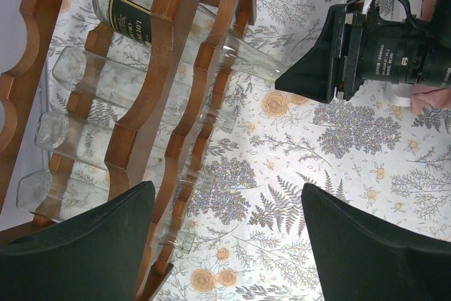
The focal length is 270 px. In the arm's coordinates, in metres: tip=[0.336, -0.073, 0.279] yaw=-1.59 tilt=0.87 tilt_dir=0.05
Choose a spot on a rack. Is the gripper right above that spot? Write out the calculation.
Rack: at (136, 126)
Going straight down, the gripper lands at: (246, 163)
Offset right in the image: about -0.066 m
Offset up in the image: about 0.036 m
Image right, in the arm's axes = (cos(yaw), sin(yaw)) = (cos(-1.59), sin(-1.59)) = (-0.019, -1.000)
Image up, in the arm's axes = (-sin(yaw), cos(yaw)) = (1.000, -0.019)
Move = offset right * image right + offset up * image up = -0.066 * (-0.019, -1.000) + 0.036 * (1.000, -0.019) = (0.037, 0.065) m
New position = tip + move = (0.336, -0.073) + (0.037, 0.065) = (0.373, -0.008) m
Length of the move = sqrt(0.037^2 + 0.065^2) = 0.075 m
Lined up (within 0.02 m)? 0.075 >= 0.02, so no
